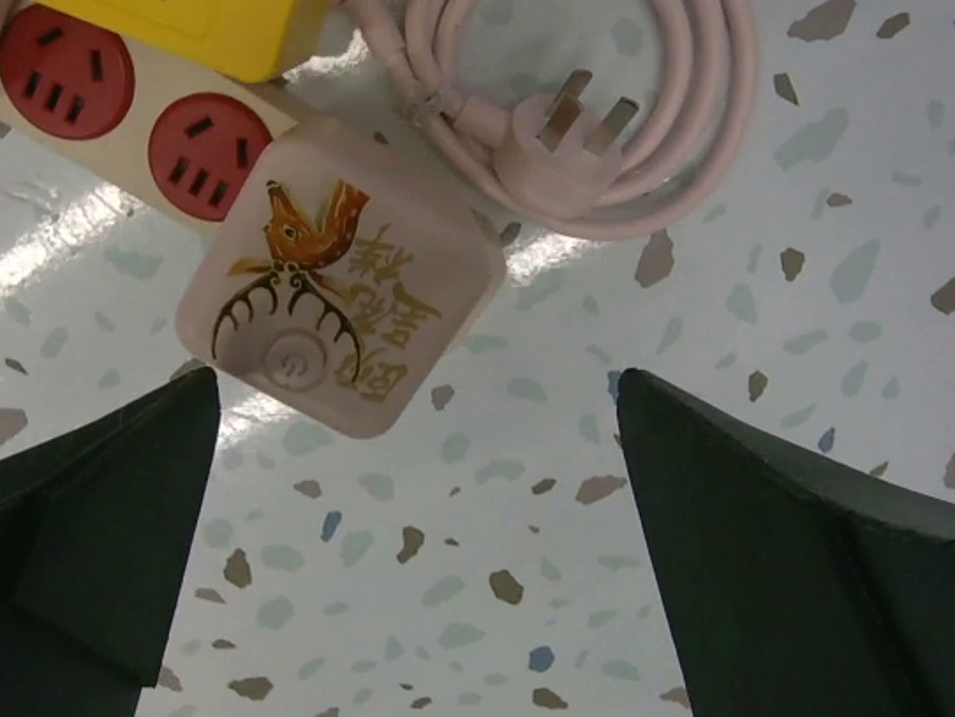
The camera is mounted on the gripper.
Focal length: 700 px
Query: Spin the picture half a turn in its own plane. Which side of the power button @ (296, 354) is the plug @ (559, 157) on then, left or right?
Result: left
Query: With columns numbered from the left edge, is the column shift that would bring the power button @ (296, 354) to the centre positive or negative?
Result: positive
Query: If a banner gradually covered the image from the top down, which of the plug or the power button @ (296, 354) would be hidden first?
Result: the plug
